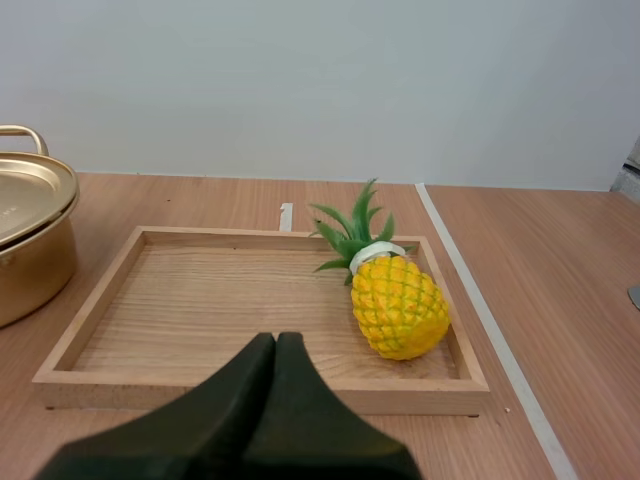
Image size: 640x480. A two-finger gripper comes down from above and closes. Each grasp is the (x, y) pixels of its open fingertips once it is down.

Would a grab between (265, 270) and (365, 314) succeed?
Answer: No

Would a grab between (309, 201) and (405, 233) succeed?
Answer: Yes

